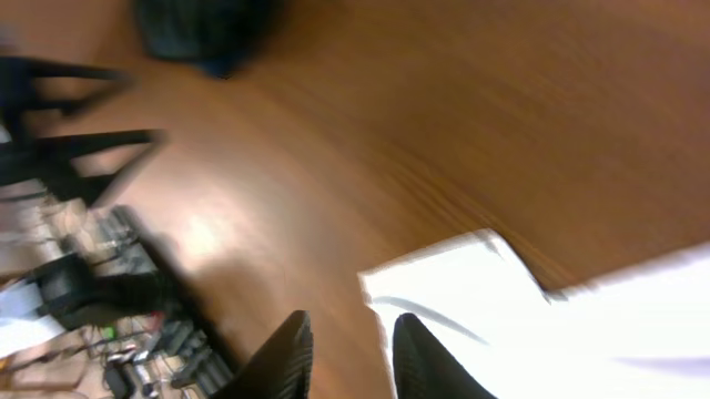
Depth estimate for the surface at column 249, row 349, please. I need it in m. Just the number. 0.475
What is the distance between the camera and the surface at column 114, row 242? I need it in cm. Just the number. 59.1
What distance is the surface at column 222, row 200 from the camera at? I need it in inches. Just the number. 20.9
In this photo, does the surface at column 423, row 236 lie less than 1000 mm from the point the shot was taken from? yes
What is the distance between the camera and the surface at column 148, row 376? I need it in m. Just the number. 0.515
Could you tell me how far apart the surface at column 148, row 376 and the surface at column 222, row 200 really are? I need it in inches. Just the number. 10.8
